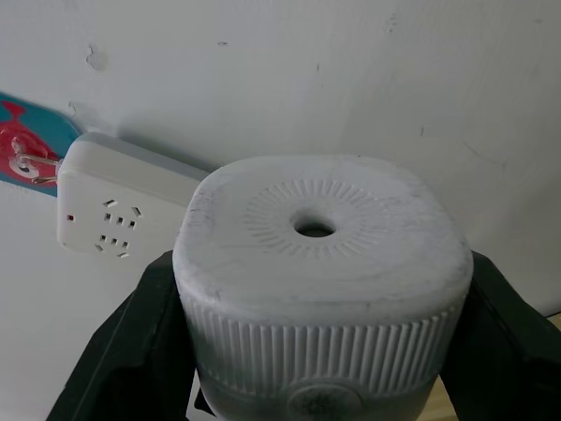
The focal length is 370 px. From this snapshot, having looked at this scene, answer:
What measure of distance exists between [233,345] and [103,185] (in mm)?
145

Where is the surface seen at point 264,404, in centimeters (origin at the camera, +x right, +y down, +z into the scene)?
(-0.3, 3.6, 6.8)

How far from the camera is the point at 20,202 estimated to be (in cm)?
24.4

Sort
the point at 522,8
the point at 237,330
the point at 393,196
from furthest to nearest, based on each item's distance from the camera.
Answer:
1. the point at 522,8
2. the point at 393,196
3. the point at 237,330

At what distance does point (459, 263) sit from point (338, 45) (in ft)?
0.377

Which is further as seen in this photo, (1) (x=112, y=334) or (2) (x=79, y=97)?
(2) (x=79, y=97)

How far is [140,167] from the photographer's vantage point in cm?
18.1

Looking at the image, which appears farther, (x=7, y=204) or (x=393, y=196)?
(x=7, y=204)

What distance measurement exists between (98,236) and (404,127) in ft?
0.597

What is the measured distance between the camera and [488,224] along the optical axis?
0.226m

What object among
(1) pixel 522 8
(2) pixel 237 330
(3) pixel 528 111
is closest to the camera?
(2) pixel 237 330

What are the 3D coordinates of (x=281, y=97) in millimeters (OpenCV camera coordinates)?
(0, -53, 171)

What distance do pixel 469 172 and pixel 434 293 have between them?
158 millimetres

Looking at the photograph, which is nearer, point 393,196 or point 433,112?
point 393,196

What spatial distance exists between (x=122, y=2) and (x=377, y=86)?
0.112m

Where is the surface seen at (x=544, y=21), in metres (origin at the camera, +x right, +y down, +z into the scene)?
(0.099, -0.071, 0.137)

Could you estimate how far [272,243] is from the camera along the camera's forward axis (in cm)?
7.1

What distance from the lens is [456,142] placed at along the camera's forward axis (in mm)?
182

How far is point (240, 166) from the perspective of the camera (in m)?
0.094

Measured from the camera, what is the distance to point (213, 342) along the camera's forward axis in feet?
0.214

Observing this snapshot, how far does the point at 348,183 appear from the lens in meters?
0.089

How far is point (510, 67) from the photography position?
0.151 m

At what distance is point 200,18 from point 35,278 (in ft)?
1.000
